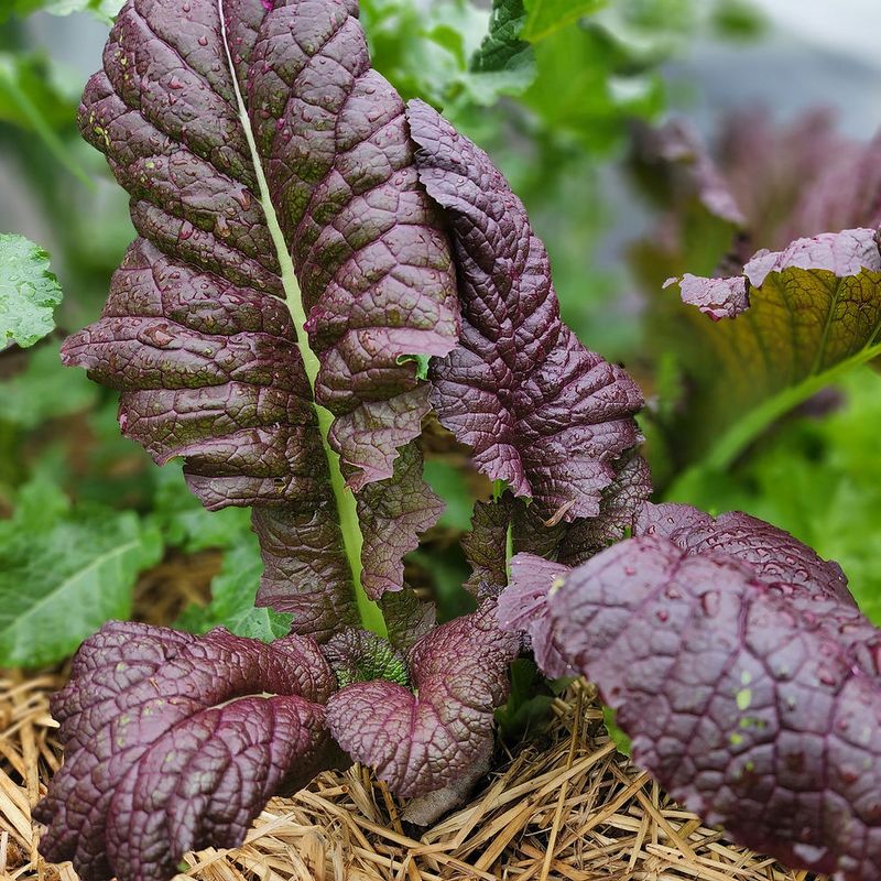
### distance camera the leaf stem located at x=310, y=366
514 mm

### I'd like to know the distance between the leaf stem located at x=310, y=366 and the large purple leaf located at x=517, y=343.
79 mm

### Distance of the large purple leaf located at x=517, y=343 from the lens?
499 mm

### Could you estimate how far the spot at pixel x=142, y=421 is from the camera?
498 mm

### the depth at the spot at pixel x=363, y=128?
479 mm

